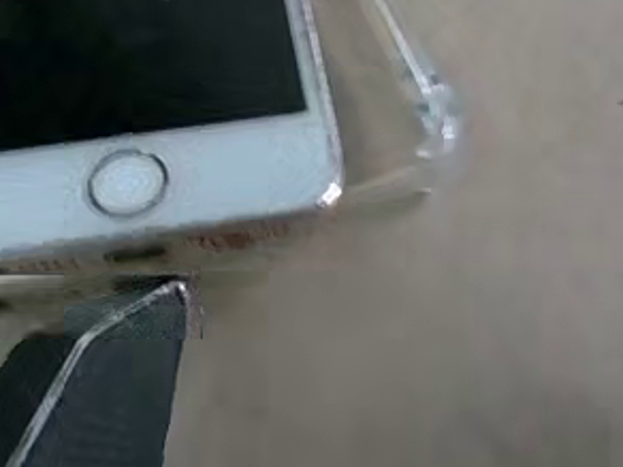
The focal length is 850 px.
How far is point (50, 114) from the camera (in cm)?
11.5
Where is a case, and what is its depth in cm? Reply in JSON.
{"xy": [397, 114], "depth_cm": 13.5}
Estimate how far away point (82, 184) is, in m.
0.109
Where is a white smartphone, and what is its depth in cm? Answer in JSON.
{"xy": [118, 88], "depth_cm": 11.8}
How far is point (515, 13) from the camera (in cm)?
14.8
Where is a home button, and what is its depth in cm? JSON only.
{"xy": [129, 184], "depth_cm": 11.0}
